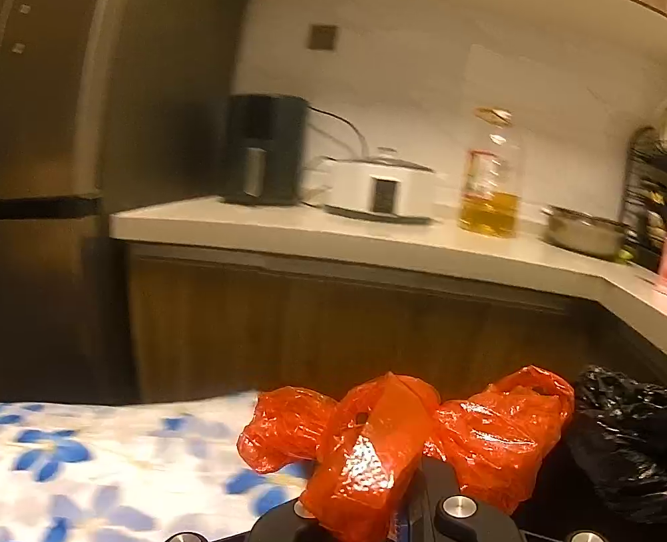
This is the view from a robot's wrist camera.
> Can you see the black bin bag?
yes
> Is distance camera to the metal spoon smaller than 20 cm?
I can't tell, because I don't see any metal spoon.
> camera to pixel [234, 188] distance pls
About 101.6 cm.
